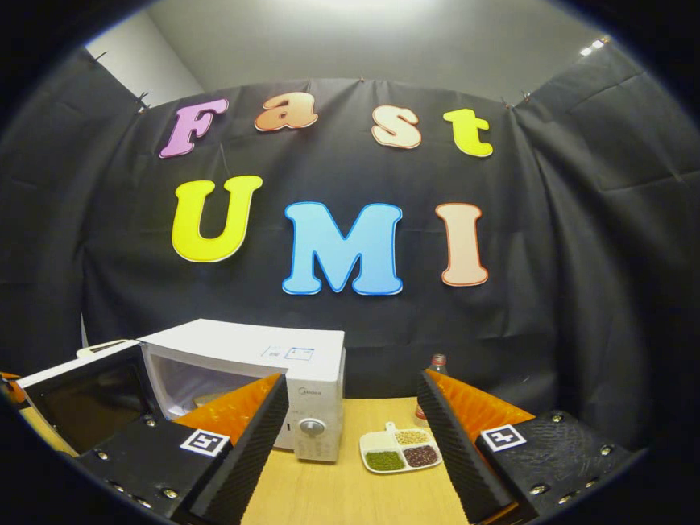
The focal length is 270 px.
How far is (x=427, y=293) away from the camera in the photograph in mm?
730

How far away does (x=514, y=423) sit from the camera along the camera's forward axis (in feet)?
0.232

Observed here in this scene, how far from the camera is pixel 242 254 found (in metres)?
0.720

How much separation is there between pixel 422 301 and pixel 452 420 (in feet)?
2.187

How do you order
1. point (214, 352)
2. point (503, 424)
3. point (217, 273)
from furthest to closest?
point (217, 273) > point (214, 352) > point (503, 424)

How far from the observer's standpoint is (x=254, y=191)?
2.448 feet

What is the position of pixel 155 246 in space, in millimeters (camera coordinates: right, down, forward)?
(-672, -67, 703)

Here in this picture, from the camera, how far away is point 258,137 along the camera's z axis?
2.550 ft

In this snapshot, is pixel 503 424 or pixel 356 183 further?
pixel 356 183

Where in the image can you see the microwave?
(250, 376)

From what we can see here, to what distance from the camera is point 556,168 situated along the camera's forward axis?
66.7 cm

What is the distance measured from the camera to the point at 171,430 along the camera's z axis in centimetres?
5.8

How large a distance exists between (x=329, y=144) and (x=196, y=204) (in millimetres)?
497

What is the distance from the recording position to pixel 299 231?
2.418 ft

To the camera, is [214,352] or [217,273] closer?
[214,352]

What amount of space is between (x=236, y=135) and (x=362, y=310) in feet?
2.699

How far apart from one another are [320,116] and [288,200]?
0.407 m

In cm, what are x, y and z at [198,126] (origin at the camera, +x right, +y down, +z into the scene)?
(-60.4, -62.3, 76.7)
